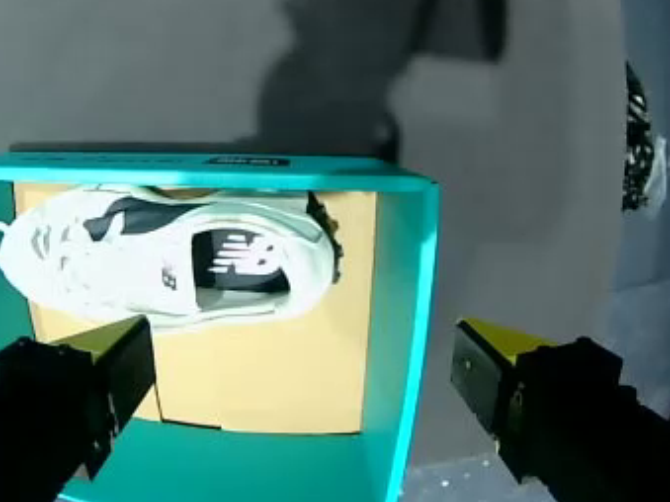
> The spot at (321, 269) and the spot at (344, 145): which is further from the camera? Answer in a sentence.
Ranking the spot at (321, 269) and the spot at (344, 145) by depth, the farther comes out as the spot at (344, 145).
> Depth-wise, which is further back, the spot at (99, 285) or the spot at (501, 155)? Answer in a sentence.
Checking the spot at (99, 285) against the spot at (501, 155), the farther from the camera turns out to be the spot at (501, 155).
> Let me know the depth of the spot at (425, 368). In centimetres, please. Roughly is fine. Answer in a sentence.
The depth of the spot at (425, 368) is 41 cm.
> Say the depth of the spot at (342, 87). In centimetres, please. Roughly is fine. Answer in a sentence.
Measured from the camera, the spot at (342, 87) is 33 cm away.
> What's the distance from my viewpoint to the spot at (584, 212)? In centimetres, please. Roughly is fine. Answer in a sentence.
The depth of the spot at (584, 212) is 39 cm.
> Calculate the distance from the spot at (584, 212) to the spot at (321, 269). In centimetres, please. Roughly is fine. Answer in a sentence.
The distance from the spot at (584, 212) to the spot at (321, 269) is 30 cm.
